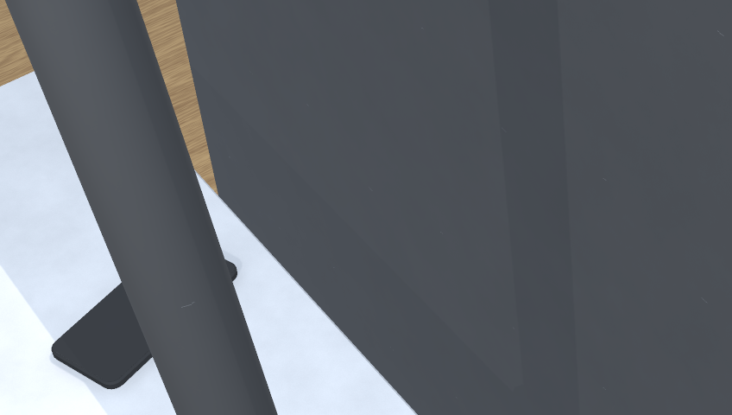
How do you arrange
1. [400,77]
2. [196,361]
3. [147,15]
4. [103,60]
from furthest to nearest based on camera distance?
1. [147,15]
2. [400,77]
3. [196,361]
4. [103,60]

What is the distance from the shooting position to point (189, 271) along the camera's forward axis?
68.8cm

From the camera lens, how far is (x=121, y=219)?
2.165 feet

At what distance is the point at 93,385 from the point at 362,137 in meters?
0.295

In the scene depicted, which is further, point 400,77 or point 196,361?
point 400,77

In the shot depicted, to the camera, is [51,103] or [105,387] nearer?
[51,103]

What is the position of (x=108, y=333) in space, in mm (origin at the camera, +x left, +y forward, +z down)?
(200, 1282, 97)

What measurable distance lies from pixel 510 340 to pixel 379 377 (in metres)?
0.111

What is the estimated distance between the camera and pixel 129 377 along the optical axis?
125.5 centimetres

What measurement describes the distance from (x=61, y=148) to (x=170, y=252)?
0.812 metres

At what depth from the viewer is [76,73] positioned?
23.73 inches

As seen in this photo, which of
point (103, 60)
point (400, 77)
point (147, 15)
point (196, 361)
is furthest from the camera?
point (147, 15)

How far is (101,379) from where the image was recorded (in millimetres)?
1249

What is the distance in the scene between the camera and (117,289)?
131.6 cm

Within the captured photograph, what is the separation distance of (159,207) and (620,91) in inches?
15.29

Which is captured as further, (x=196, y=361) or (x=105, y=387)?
(x=105, y=387)

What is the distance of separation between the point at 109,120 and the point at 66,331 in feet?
2.274

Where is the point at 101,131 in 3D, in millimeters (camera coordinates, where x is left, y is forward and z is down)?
(100, 624, -29)

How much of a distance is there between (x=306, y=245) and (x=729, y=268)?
708mm

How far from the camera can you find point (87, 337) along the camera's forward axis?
1281mm

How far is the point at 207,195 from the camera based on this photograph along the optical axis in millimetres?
1398

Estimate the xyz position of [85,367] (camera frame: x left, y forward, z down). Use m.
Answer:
(0.213, 1.258, 0.122)

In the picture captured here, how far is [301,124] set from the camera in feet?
4.784
